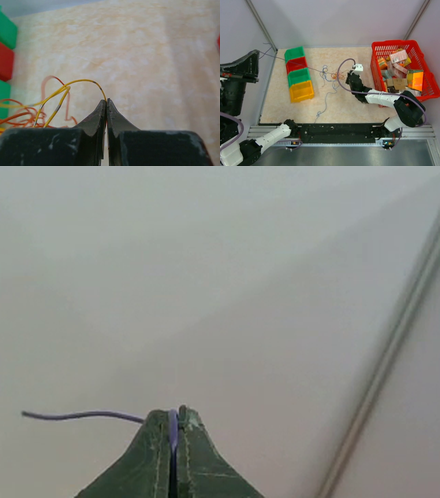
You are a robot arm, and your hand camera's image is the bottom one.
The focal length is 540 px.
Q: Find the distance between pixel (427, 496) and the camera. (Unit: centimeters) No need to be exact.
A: 106 cm
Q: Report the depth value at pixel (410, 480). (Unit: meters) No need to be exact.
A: 1.09 m
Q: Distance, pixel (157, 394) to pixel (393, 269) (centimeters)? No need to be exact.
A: 54 cm
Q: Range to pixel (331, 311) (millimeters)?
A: 1070 mm
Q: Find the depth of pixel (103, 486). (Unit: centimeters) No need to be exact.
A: 9 cm
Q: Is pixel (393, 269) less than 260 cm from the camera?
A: yes
